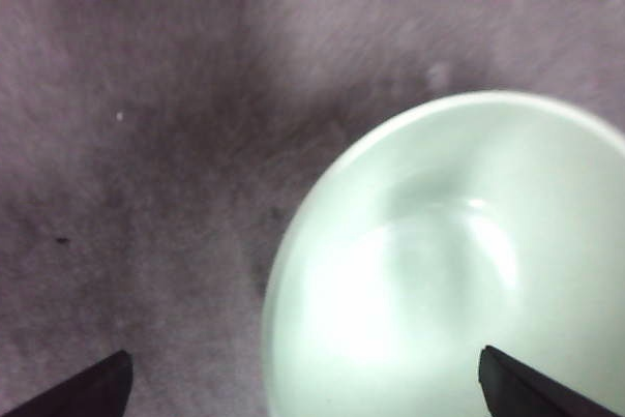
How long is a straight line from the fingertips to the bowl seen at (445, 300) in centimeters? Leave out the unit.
8.0
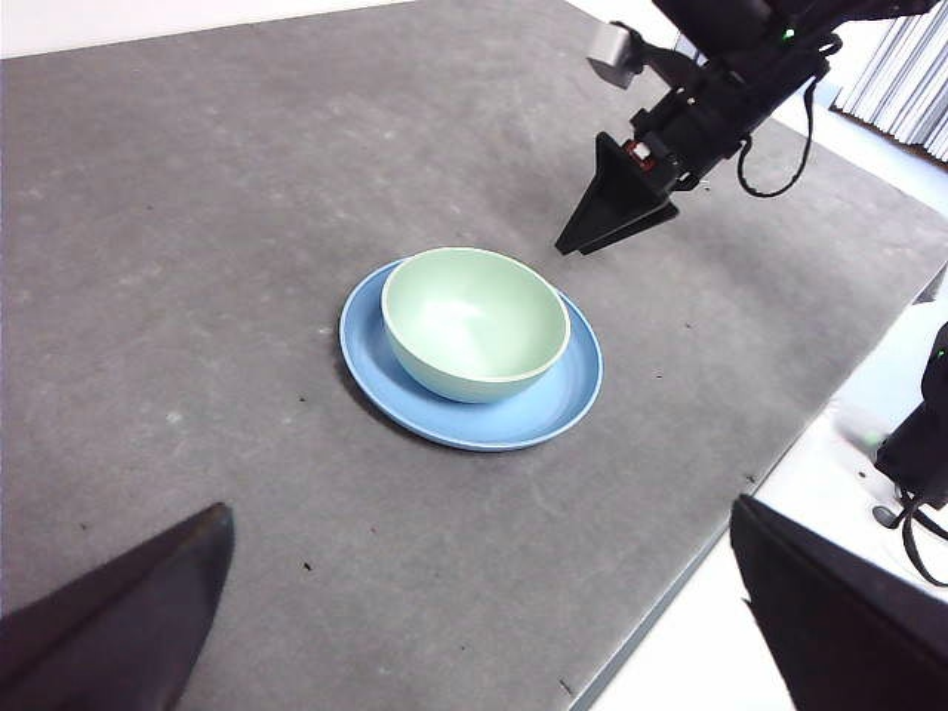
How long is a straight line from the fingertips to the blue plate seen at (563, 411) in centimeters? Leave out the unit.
37.4
